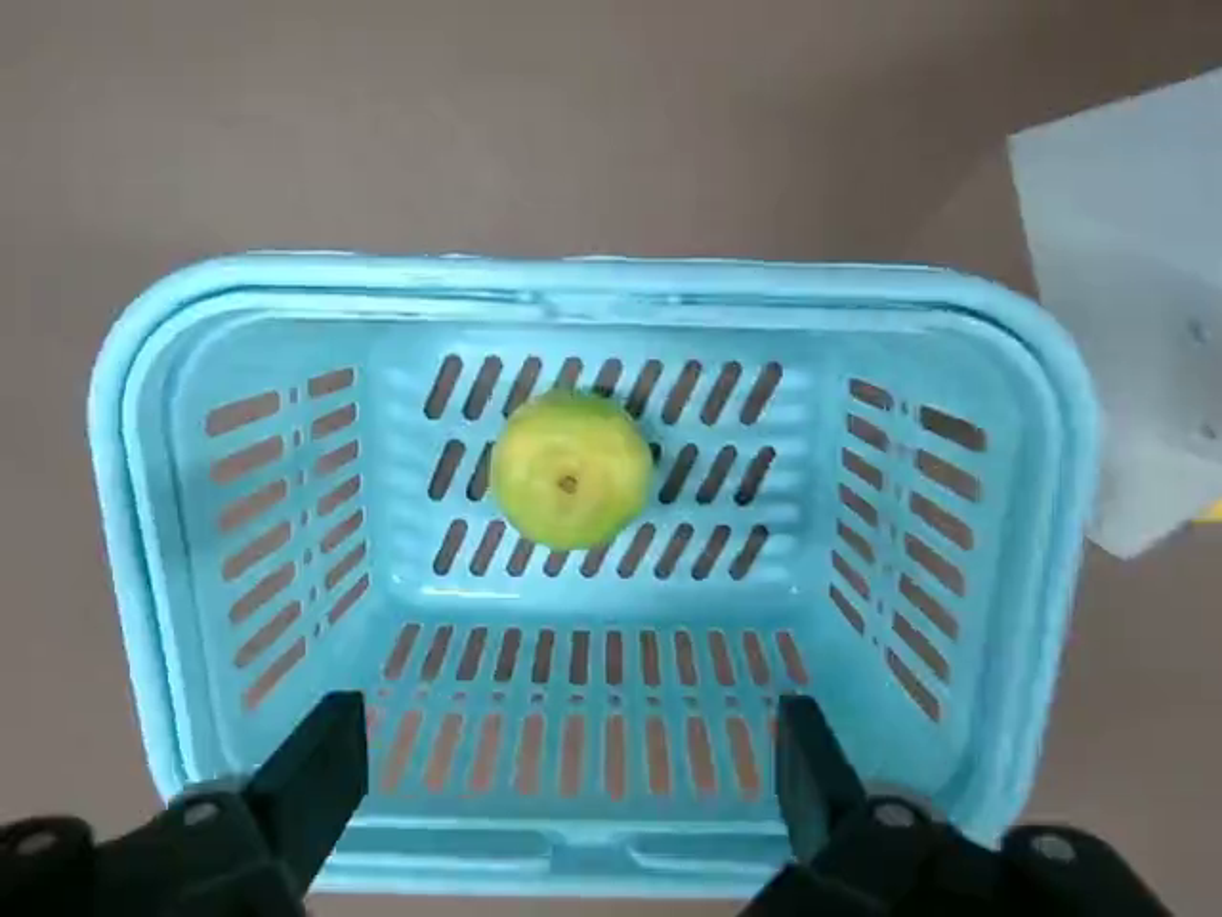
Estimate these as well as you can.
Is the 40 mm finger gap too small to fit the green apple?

Yes.

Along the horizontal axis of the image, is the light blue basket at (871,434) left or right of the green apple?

Right.

